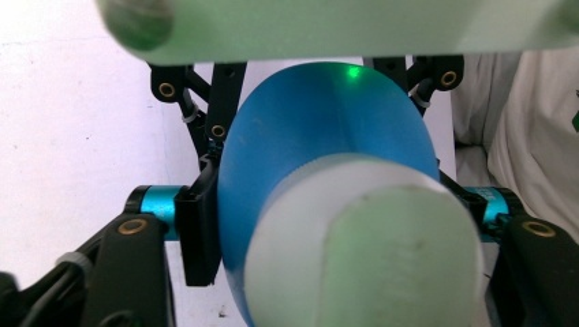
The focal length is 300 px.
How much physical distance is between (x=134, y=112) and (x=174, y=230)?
10.20 inches

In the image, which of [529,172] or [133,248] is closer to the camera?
[133,248]

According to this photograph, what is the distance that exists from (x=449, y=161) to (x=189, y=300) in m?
0.307

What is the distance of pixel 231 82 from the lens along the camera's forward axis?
108 mm

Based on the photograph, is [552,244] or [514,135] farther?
[514,135]

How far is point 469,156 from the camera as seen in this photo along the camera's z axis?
472mm

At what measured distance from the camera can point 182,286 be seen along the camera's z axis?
0.990ft

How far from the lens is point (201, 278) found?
8.3 cm

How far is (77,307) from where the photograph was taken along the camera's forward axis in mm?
64

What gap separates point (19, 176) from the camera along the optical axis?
0.972 feet

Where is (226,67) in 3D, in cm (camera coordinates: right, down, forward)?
(-2.2, -3.3, 10.3)

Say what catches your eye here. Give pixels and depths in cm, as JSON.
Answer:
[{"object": "cap", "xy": [362, 260], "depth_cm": 6.2}]

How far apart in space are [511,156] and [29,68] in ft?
1.905

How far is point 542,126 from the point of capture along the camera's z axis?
0.375m

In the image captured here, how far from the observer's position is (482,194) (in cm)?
9.0

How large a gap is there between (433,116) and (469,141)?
0.730 feet

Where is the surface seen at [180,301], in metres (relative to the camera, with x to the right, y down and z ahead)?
(-0.110, 0.143, 0.302)

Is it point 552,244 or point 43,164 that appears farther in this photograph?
point 43,164
